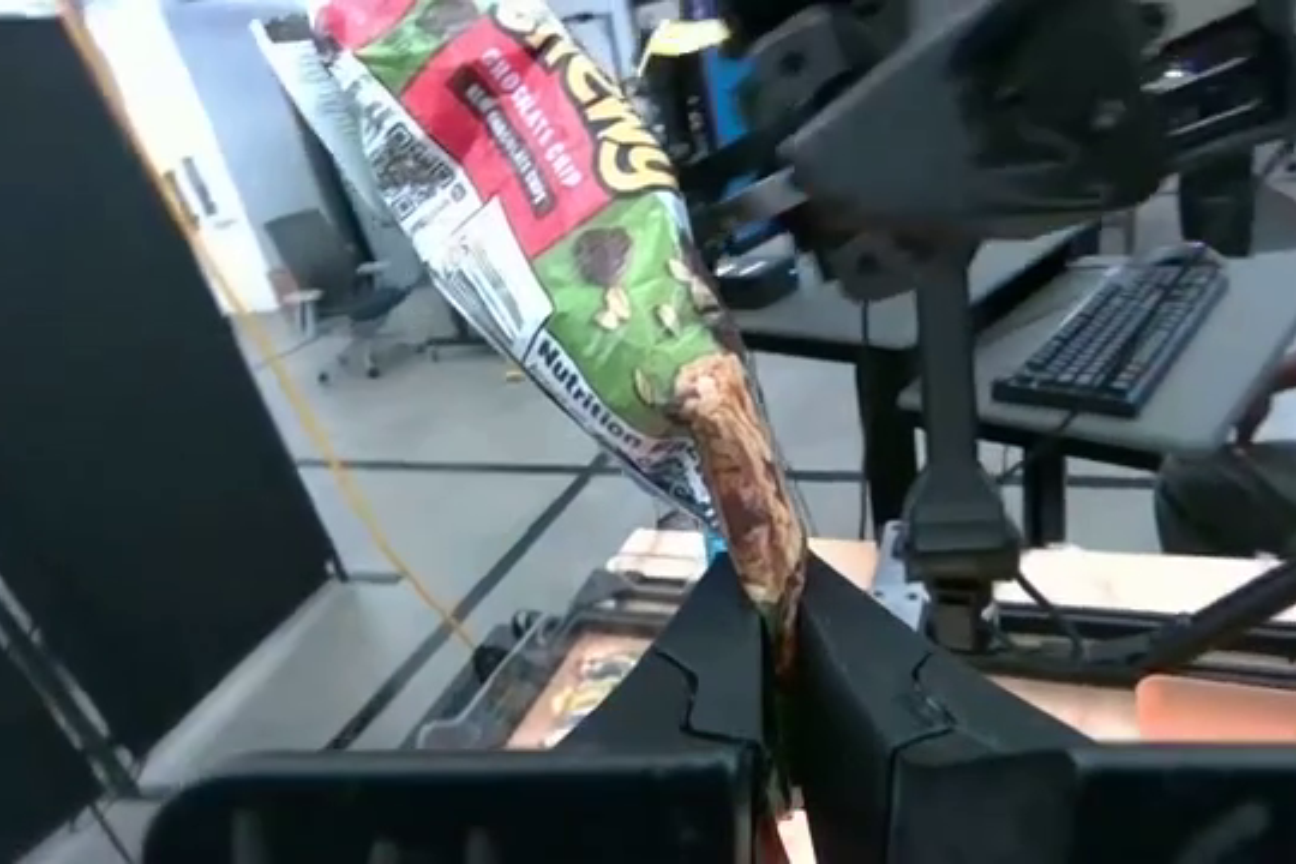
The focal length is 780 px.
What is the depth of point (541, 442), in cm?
333.2
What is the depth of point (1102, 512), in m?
2.136
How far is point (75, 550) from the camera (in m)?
1.862
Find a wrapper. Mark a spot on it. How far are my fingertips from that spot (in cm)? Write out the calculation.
Where the fingertips would meet: pixel (757, 575), depth ≈ 11.0 cm
Wrapper: pixel (517, 157), depth ≈ 9.7 cm
Forward = object depth − fingertip depth = 9.7 − 11.0 = -1.3 cm
Right of the fingertips ≈ -3.1 cm
Down from the fingertips ≈ -5.5 cm
Distance = √(forward² + right² + down²) = √((-1.3)² + (-3.1)² + (-5.5)²) = 6.4 cm
